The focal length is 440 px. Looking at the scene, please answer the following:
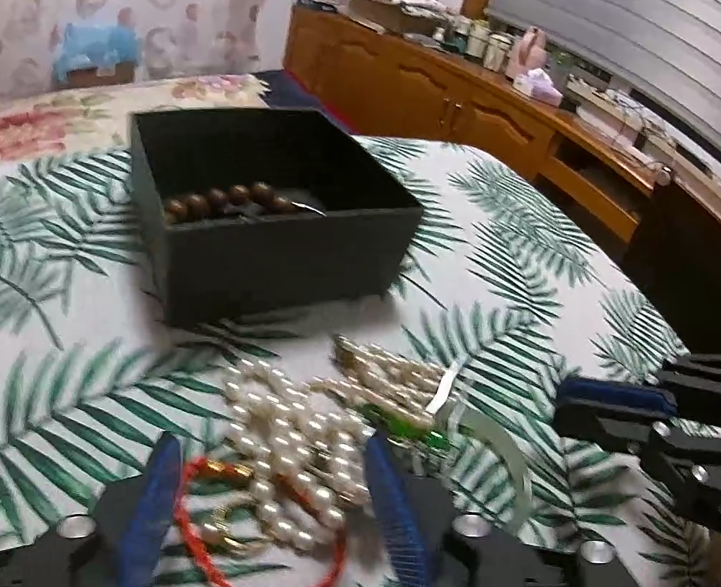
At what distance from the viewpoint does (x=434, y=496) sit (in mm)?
93

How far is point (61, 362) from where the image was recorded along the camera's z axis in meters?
0.156

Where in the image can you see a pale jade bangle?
(509, 458)

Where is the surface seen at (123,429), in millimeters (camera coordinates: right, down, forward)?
(-89, 52, 146)

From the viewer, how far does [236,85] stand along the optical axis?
1.294 meters

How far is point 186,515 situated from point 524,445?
6.29 inches

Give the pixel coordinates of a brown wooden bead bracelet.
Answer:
(218, 198)

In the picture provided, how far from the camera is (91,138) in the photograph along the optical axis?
2.826 ft

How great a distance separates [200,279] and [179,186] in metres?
0.117

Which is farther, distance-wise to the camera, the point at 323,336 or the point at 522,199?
the point at 522,199

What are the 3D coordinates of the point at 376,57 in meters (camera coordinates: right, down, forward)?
(0.103, -0.981, 1.674)

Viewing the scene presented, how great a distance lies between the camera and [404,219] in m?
0.213

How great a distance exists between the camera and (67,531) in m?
0.060

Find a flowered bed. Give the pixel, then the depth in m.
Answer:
(23,126), 0.832 m

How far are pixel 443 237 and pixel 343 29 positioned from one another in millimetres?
1847

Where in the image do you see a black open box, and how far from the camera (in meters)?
(275, 265), 0.193 meters

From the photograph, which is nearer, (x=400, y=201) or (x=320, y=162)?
(x=400, y=201)

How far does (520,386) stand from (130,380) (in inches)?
7.76

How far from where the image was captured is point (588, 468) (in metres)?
0.204

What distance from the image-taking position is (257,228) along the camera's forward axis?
0.173m

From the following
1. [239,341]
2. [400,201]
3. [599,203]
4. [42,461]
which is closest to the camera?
[42,461]
